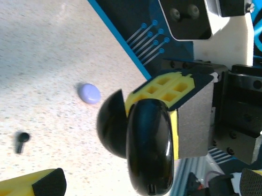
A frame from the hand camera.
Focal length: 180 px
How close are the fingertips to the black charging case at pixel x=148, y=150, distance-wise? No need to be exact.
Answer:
3 centimeters
